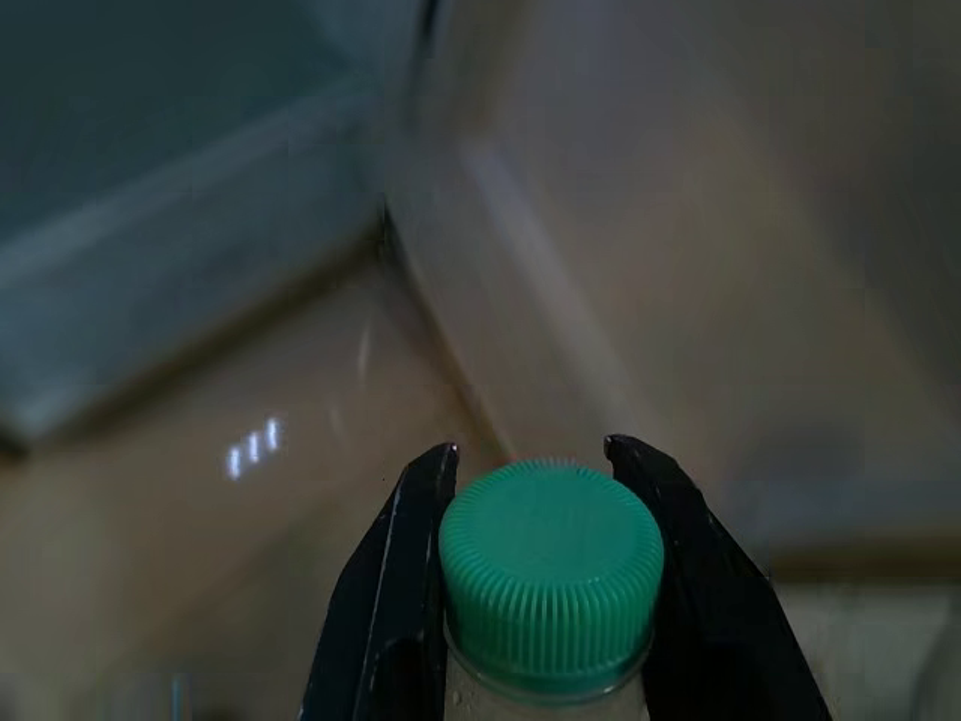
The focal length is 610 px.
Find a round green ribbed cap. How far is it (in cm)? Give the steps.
Position in the image: (551, 552)
Opposite edges: (446, 580), (658, 580)
Size in pixels = 658 − 446 = 212 px
Actual size ≈ 2.4 cm
Depth = focal length × actual size / size in pixels = 610 × 2.4 / 212 = 6.9 cm
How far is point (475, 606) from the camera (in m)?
0.068
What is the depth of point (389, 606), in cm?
6.9
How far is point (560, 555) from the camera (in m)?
0.070
